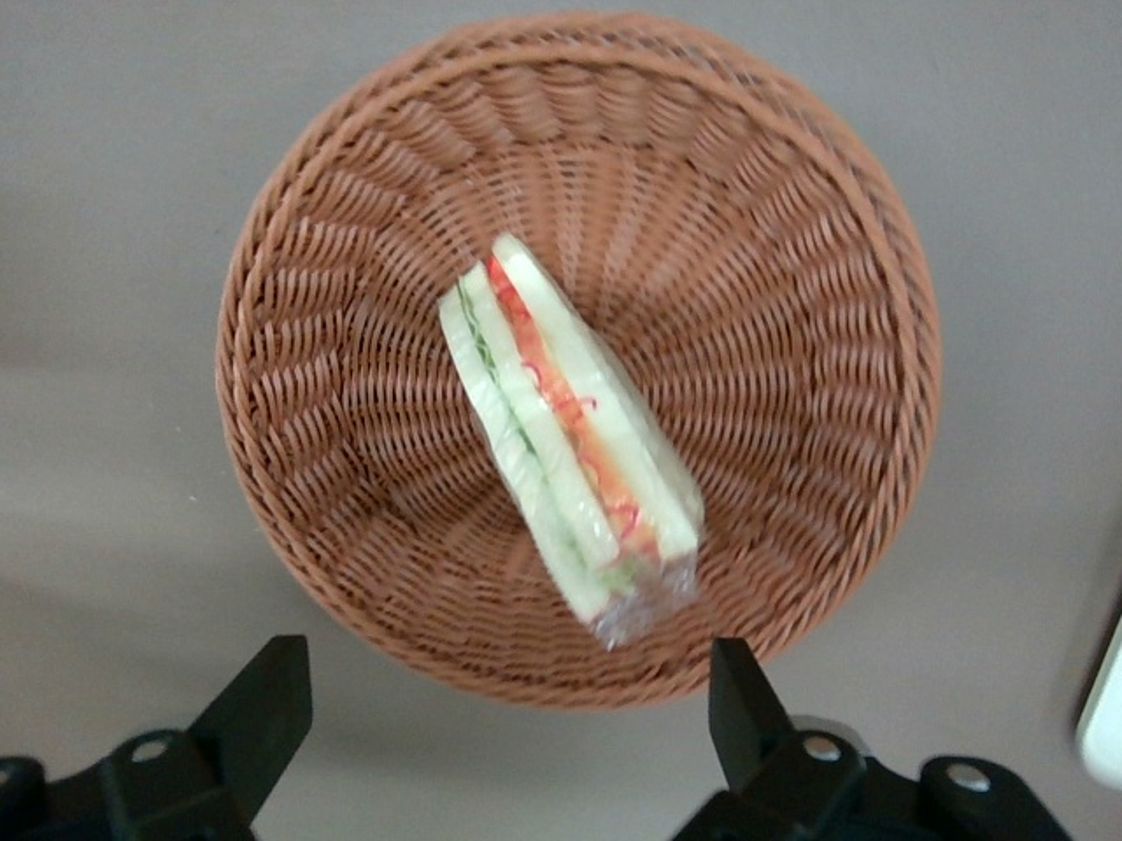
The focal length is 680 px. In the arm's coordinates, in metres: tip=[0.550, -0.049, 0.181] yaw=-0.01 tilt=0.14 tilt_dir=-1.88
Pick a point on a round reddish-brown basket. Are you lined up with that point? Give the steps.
Round reddish-brown basket: at (791, 403)
Where the gripper would land: (536, 527)
Error right in the image ≈ 0.110 m
Error up in the image ≈ 0.017 m
Image right, in the arm's axes = (cos(yaw), sin(yaw)) = (cos(-0.01), sin(-0.01)) = (1.000, -0.010)
Image up, in the arm's axes = (-sin(yaw), cos(yaw)) = (0.010, 1.000)
Move = error right × image right + error up × image up = 0.110 × (1.000, -0.010) + 0.017 × (0.010, 1.000) = (0.110, 0.016) m
New position = tip + move = (0.550, -0.049) + (0.110, 0.016) = (0.660, -0.033) m
Length of the move = √(0.110² + 0.016²) = 0.111 m
Lined up (within 0.02 m)? 0.111 ≥ 0.02, so no
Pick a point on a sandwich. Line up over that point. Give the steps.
Sandwich: at (565, 440)
Where the gripper would land: (536, 527)
Error right in the image ≈ 0.010 m
Error up in the image ≈ 0.026 m
Image right, in the arm's axes = (cos(yaw), sin(yaw)) = (cos(-0.01), sin(-0.01)) = (1.000, -0.010)
Image up, in the arm's axes = (-sin(yaw), cos(yaw)) = (0.010, 1.000)
Move = error right × image right + error up × image up = 0.010 × (1.000, -0.010) + 0.026 × (0.010, 1.000) = (0.010, 0.026) m
New position = tip + move = (0.550, -0.049) + (0.010, 0.026) = (0.560, -0.023) m
Length of the move = √(0.010² + 0.026²) = 0.028 m
Lined up before the move (within 0.02 m)? 0.028 ≥ 0.02, so no
